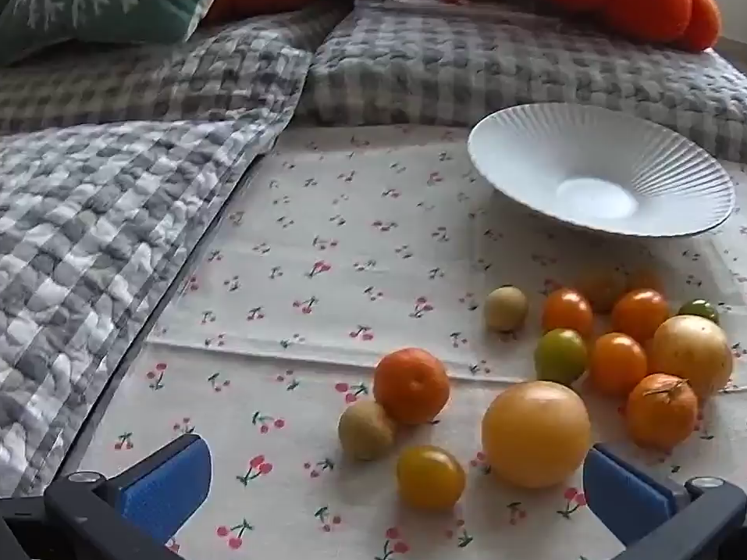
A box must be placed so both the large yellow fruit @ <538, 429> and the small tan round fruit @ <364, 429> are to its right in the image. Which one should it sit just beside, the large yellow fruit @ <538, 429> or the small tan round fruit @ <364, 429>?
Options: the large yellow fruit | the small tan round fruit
the small tan round fruit
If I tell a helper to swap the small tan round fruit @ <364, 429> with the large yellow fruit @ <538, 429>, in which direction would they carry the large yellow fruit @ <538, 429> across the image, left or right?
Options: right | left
left
